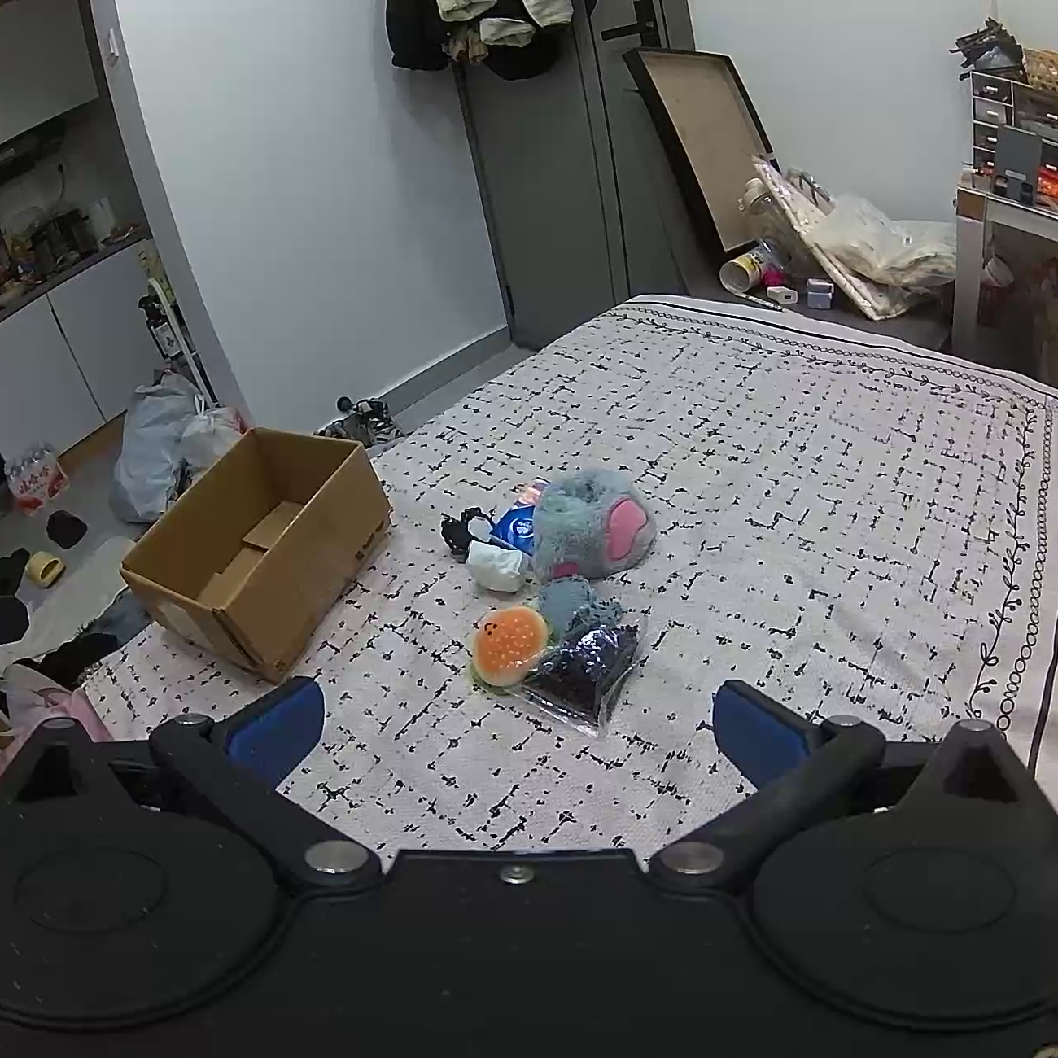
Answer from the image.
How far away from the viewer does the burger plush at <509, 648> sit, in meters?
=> 0.409
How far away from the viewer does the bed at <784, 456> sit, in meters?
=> 0.533
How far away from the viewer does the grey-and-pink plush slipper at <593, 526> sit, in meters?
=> 0.437
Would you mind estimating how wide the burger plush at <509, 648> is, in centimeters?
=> 6.2
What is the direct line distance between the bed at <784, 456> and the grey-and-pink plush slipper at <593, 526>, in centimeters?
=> 23.1
